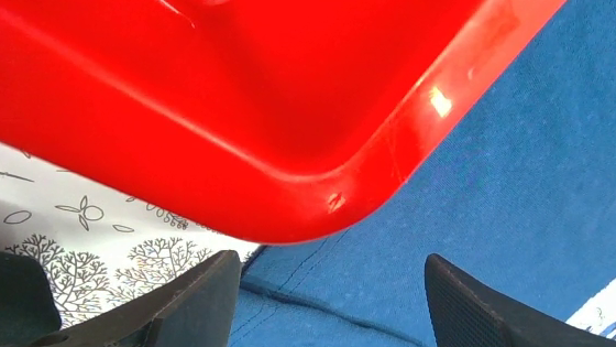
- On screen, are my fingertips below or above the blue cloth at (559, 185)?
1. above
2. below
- 2
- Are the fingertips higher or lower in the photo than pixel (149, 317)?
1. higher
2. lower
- 1
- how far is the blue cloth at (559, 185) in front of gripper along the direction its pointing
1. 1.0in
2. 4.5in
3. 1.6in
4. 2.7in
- 4
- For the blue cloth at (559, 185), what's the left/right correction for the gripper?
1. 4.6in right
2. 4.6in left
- 1
